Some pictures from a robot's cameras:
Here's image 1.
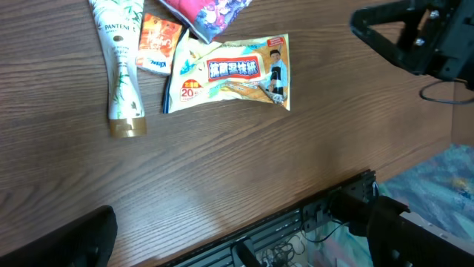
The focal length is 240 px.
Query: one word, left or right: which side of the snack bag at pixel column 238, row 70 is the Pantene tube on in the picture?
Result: Left.
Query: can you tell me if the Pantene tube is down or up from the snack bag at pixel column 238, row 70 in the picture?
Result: Up.
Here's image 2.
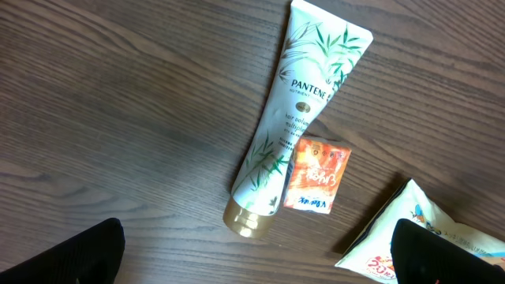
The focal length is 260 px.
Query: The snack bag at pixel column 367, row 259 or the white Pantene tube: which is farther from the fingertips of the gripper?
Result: The snack bag.
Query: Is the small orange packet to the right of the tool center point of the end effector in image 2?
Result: Yes.
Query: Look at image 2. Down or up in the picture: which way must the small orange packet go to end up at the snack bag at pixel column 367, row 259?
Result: Down.
